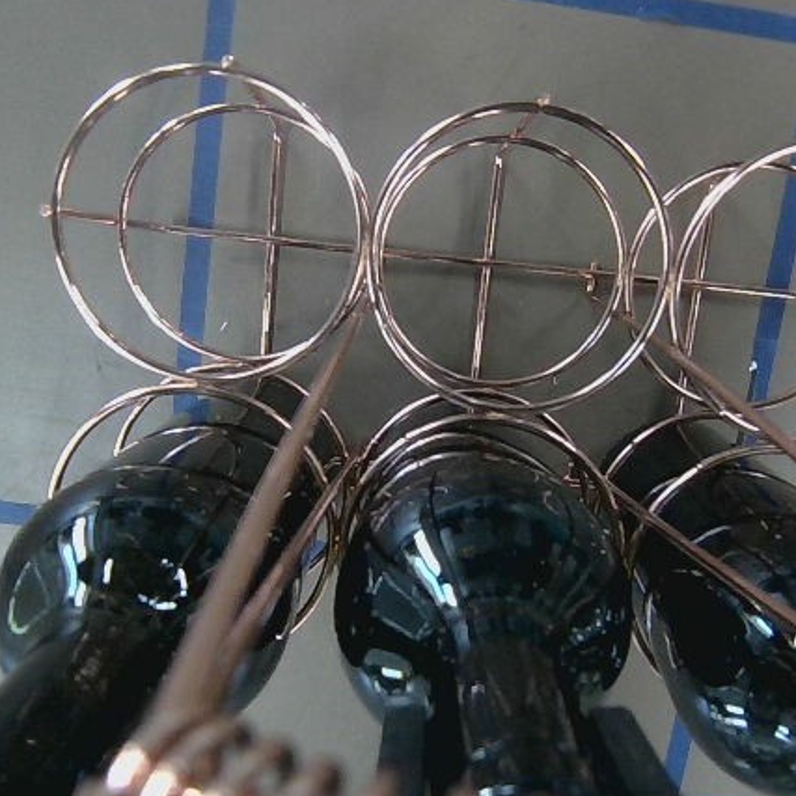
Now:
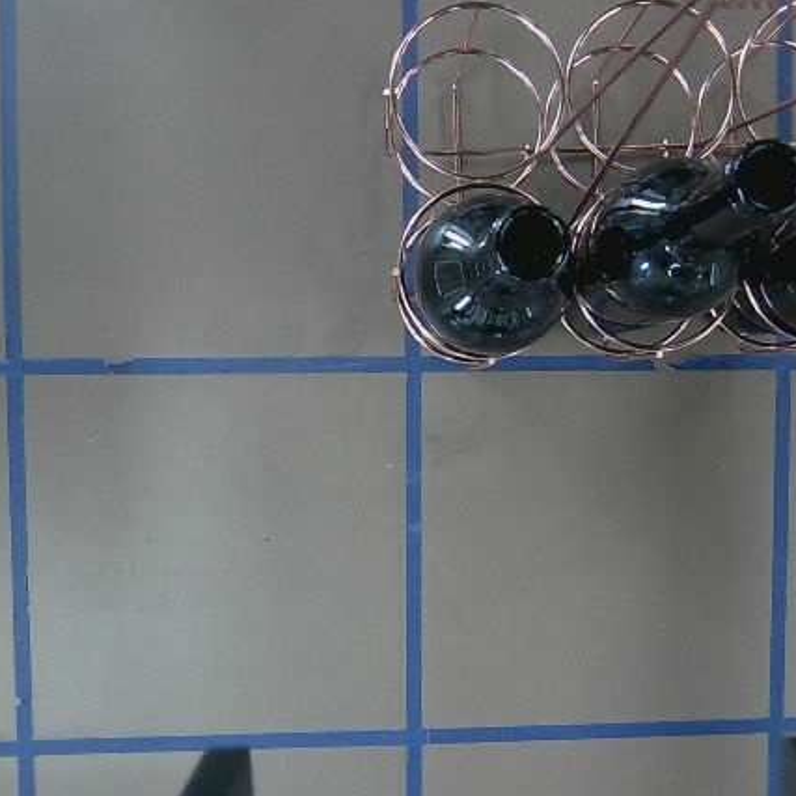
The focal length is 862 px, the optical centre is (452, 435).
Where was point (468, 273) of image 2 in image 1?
hidden
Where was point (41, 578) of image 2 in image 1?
out of view
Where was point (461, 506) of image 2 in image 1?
hidden
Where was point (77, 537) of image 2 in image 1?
out of view
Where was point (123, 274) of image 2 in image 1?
out of view
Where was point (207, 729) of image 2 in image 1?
out of view
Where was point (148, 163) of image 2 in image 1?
out of view
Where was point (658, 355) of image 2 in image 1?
hidden
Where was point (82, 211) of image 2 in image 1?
out of view
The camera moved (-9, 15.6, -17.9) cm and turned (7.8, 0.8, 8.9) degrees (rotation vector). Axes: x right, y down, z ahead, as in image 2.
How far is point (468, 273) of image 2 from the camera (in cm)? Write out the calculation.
Match in image 1: hidden, so can't triangulate
Depth by eye ≈ 35.8 cm
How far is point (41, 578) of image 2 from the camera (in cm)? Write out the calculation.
Match in image 1: out of view, so can't triangulate
Depth by eye ≈ 53.7 cm
